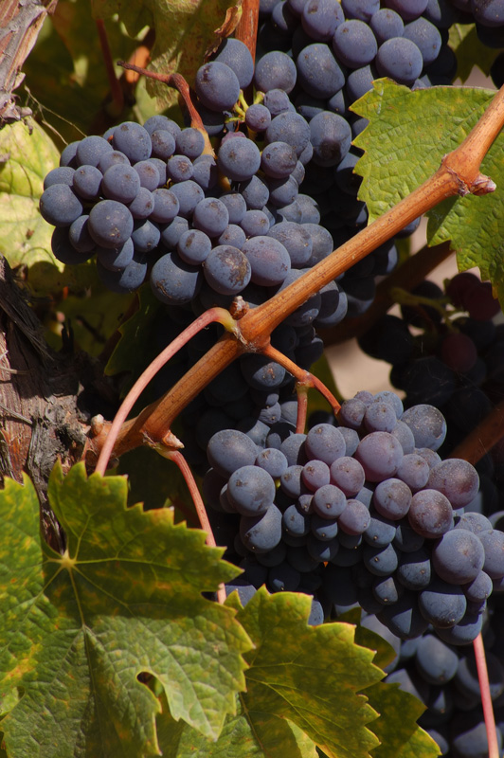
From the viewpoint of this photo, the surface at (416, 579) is 33.1 cm away.
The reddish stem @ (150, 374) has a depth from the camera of 32.9 cm.
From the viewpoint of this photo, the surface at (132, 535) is 31.1 cm away.
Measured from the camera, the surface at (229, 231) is 33.1 cm away.
